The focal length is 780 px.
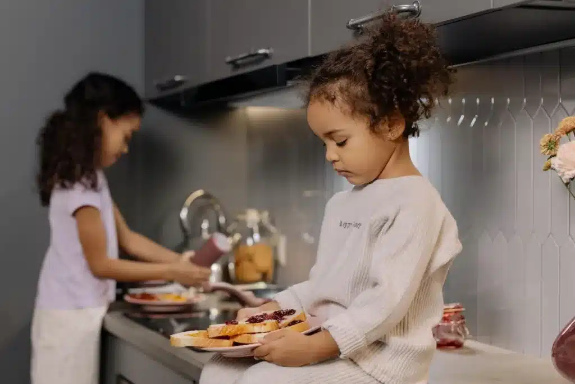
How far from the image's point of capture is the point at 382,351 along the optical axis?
1.06 metres

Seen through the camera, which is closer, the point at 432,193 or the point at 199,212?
the point at 432,193

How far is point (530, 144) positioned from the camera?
4.89 feet

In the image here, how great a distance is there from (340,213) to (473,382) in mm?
359

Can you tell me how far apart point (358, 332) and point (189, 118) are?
1.71 meters

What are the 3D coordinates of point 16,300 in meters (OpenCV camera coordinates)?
(-0.84, 0.34, 2.41)

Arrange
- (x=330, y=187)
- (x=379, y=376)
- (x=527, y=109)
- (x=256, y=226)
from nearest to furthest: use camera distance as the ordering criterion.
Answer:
(x=379, y=376), (x=527, y=109), (x=330, y=187), (x=256, y=226)

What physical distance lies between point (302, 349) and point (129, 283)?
5.18 ft

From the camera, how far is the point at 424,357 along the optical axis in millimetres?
1074

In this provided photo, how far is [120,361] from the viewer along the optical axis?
204 centimetres

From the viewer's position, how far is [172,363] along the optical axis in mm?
1595

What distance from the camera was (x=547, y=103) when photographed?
1.45 metres

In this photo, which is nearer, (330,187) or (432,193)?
(432,193)

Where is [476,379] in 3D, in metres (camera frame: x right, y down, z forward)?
(0.31, 0.31, 1.29)

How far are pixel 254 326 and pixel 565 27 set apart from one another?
704mm

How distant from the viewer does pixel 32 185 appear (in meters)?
2.41

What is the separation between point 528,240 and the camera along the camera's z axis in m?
1.50

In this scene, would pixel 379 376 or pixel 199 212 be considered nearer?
pixel 379 376

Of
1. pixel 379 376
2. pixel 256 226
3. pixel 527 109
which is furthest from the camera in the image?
pixel 256 226

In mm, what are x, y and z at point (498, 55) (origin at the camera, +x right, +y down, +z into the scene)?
(417, -268, 1534)

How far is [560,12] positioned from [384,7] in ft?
0.98

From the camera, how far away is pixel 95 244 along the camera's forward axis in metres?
2.03

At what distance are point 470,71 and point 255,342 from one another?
2.74 ft
